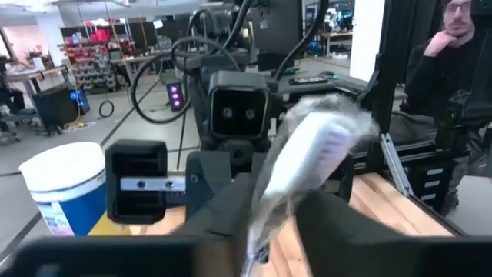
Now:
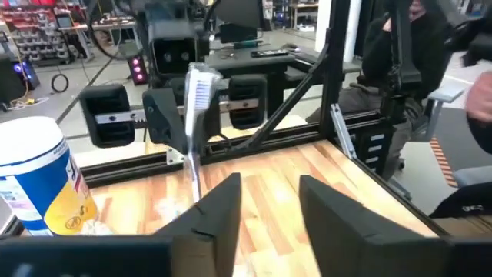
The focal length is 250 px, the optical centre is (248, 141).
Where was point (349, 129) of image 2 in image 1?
[402, 162]
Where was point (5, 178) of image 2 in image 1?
[51, 204]
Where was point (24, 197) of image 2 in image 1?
[66, 224]
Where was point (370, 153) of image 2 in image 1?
[427, 189]
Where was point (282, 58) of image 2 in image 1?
[322, 86]
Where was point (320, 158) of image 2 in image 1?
[370, 193]
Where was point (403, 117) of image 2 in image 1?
[466, 149]
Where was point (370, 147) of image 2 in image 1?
[426, 182]
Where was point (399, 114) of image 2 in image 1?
[461, 146]
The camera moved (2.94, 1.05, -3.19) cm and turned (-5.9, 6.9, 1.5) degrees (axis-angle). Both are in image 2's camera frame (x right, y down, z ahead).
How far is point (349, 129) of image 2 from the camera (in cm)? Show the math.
Same point in image 1: (402, 162)
Lens distortion: small
Corrected for the turn = (402, 162) rotated by (5.9, -6.9, -1.5) degrees = (363, 132)
Parallax in x = 363 − 349 = 14 px
Pixels from centre = 363 − 248 = 115 px
Depth = (focal length × move right − pixels from centre × move ahead) ÷ parallax = (250 × 2.94 − 115 × (-3.19)) ÷ 14 = (735 − (-366.85)) ÷ 14 = 1101.85 ÷ 14 = 78.7 cm
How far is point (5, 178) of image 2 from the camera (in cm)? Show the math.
Same point in image 1: (51, 204)
Lens distortion: small
Corrected for the turn = (51, 204) rotated by (5.9, -6.9, -1.5) degrees = (4, 189)
Parallax in y = 189 − 178 = 11 px
Pixels from centre = 189 − 141 = 48 px
Depth = (focal length × move down − pixels from centre × move ahead) ÷ parallax = (250 × 1.05 − 48 × (-3.19)) ÷ 11 = (262.5 − (-153.12)) ÷ 11 = 415.62 ÷ 11 = 37.8 cm
